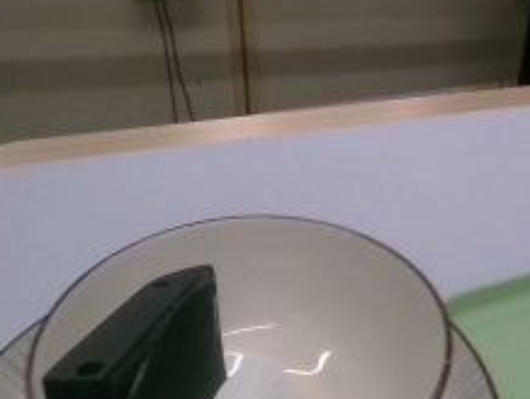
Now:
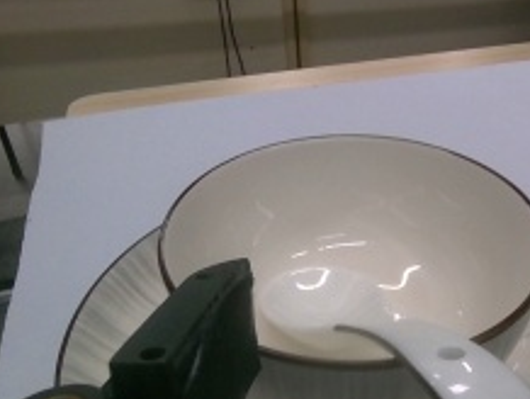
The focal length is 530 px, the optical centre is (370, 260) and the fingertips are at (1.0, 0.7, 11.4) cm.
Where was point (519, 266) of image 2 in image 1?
[422, 361]
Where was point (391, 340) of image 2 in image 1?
out of view
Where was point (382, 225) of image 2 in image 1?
[298, 306]
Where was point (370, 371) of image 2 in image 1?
out of view
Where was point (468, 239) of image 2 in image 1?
[377, 325]
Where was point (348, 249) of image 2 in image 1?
[263, 332]
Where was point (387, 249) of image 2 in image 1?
[301, 332]
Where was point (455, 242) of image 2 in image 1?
[366, 327]
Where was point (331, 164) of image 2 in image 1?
[244, 244]
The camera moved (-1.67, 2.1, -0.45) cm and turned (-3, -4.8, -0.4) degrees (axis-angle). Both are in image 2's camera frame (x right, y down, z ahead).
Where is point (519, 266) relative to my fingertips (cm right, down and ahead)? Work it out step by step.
In image 1: (422, 361)
Lens distortion: small
Without the rotation = (422, 361) rotated by (3, 4.8, 0.4) degrees = (466, 334)
Shift in y = 334 - 266 = 68 px
Pixels from centre = 334 - 260 = 74 px
Depth = (focal length * move down - pixels from centre * move ahead) / shift = (530 * 2.1 - 74 * (-0.45)) / 68 = (1113 - (-33.3)) / 68 = 1146.3 / 68 = 16.9 cm
Right of the camera = (x - centre x) * depth / focal length = (519 - 370) * 16.9 / 530 = 4.8 cm
Down from the camera = (y - centre y) * depth / focal length = (266 - 260) * 16.9 / 530 = 0.2 cm
From the fingertips = (right, down, depth) - fingertips = (4.8, 0.2, 16.9) - (1.0, 0.7, 11.4) = (3.8, -0.5, 5.5) cm
Would closing now pinch that exact spot? no
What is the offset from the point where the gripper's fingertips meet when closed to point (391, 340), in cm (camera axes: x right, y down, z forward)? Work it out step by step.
In image 1: out of view, so can't triangulate
Estimated depth ~ 11.6 cm
Right of the camera = (x - centre x) * depth / focal length = (391 - 370) * 11.6 / 530 = 0.5 cm
Down from the camera = (y - centre y) * depth / focal length = (340 - 260) * 11.6 / 530 = 1.8 cm
From the fingertips = (right, down, depth) - fingertips = (0.5, 1.8, 11.6) - (1.0, 0.7, 11.4) = (-0.5, 1.1, 0.2) cm
Would closing now pinch that exact spot? maybe
